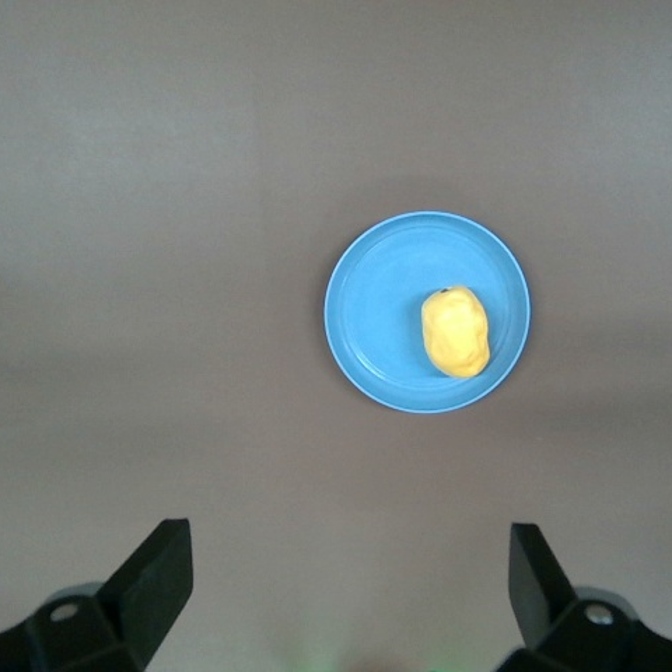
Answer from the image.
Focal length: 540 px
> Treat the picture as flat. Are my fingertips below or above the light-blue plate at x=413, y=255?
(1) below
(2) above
1
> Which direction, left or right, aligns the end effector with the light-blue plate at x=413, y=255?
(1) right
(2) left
1
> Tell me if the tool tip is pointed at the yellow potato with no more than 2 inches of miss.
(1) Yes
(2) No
2
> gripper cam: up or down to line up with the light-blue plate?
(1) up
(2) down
1
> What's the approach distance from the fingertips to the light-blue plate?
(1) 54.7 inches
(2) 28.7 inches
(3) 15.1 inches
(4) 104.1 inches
3
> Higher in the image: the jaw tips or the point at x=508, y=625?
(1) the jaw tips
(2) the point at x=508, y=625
1
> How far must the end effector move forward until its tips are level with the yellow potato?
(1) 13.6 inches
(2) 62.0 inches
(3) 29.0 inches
1
